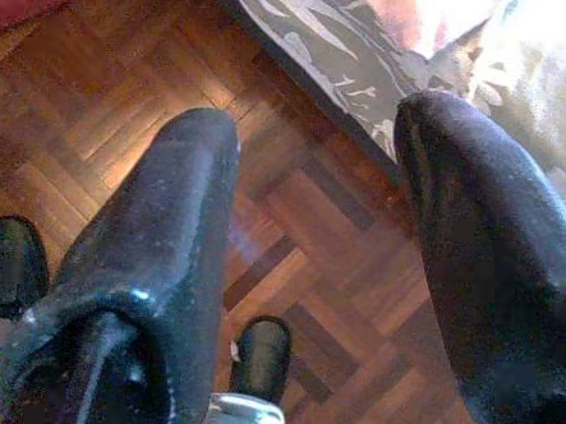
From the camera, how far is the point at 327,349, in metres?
0.704 m

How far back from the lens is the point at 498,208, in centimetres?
6.2 cm

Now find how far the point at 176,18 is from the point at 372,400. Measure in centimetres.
58.3 cm

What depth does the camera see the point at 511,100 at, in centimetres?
29.2 cm

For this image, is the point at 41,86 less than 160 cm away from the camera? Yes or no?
yes

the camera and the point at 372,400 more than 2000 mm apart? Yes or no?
no

